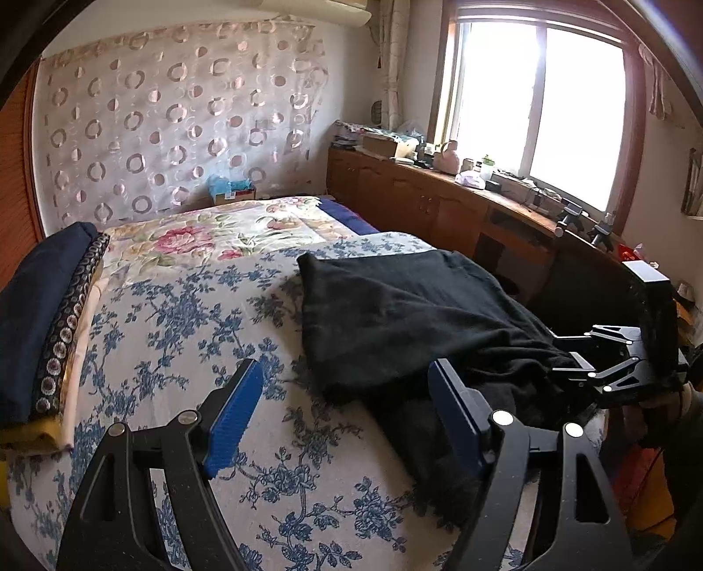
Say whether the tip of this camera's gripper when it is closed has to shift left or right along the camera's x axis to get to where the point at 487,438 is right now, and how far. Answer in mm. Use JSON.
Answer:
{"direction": "right", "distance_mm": 42}

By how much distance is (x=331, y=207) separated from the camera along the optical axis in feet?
4.766

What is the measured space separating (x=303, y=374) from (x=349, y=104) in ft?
8.047

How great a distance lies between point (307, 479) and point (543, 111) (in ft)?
6.753

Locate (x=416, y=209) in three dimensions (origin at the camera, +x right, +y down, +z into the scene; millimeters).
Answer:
(454, -552, 1624)

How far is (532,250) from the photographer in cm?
111.9

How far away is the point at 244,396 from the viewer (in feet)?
0.304

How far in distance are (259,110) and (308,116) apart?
1.367 ft

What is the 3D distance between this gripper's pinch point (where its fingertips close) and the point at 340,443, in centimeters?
9.9

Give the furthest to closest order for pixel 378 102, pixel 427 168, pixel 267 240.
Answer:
pixel 378 102
pixel 427 168
pixel 267 240

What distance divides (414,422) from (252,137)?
2.136 m

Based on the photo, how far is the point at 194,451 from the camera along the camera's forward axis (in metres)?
0.061

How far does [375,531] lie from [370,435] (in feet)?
0.265

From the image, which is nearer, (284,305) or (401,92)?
(284,305)

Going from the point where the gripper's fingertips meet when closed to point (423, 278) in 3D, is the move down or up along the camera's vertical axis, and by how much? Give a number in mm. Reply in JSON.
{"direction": "up", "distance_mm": 61}

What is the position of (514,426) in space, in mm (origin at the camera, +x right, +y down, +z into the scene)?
(51, 39, 64)

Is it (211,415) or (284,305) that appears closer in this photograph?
(211,415)

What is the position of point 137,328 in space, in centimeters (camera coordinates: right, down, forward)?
(-23.5, 3.6, 24.5)

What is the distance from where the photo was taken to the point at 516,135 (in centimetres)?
130.8

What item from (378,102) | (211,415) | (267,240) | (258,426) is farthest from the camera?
(378,102)

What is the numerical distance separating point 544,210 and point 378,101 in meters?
1.655

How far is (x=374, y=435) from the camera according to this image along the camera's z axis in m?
0.199

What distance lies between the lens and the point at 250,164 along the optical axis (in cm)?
183.0

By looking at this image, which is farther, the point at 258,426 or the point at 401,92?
the point at 401,92

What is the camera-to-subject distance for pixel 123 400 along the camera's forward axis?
17.4cm

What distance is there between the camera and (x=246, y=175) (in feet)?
6.135

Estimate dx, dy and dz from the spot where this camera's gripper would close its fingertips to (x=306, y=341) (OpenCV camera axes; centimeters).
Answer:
(-3.7, 0.8, 13.0)
